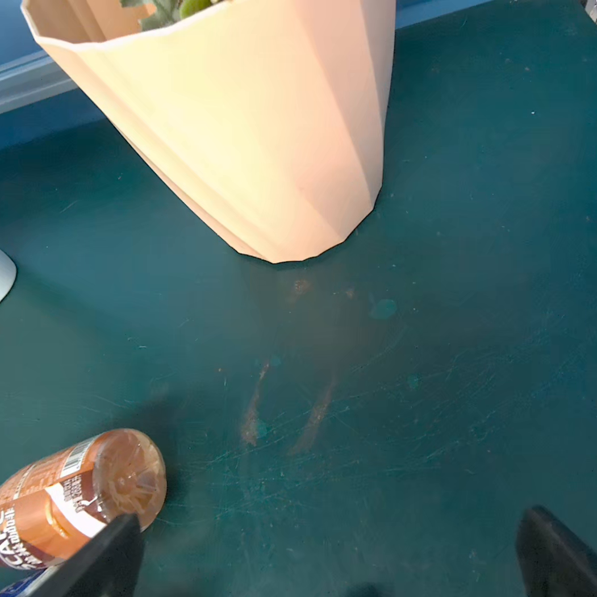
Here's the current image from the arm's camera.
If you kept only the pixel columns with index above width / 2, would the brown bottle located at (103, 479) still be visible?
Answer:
No.
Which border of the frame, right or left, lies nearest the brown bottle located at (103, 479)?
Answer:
Left.
